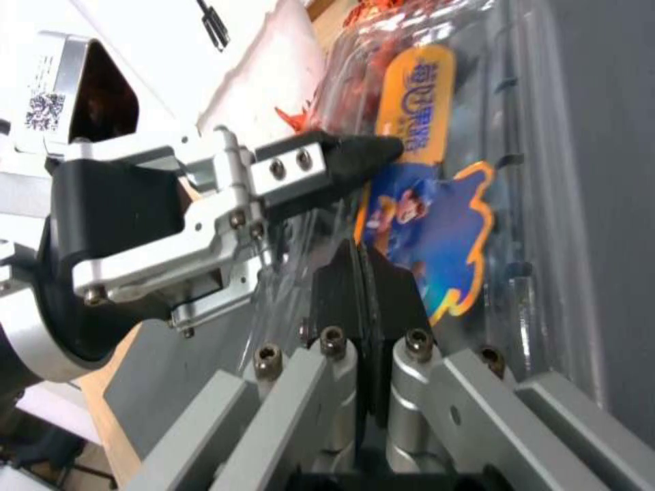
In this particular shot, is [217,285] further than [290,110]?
No

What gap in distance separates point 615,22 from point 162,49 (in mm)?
1156

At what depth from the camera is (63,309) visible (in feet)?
0.417

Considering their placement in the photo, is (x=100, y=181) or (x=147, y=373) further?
(x=147, y=373)

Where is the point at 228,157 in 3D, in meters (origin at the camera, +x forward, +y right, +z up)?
(0.137, -0.042, 0.027)

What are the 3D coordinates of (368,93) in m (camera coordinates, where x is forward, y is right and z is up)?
(0.230, 0.027, 0.079)

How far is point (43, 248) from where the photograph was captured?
0.409 feet

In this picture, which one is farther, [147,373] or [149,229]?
[147,373]

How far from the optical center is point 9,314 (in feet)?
0.403

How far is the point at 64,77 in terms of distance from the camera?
138 mm

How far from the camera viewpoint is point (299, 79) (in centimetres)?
32.1

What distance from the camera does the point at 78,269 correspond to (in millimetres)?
109

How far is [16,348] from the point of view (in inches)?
4.93

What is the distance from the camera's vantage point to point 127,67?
1.085 metres

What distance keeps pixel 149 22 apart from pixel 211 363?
1004mm

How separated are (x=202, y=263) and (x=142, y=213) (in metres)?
0.027

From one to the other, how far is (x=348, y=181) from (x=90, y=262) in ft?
0.358

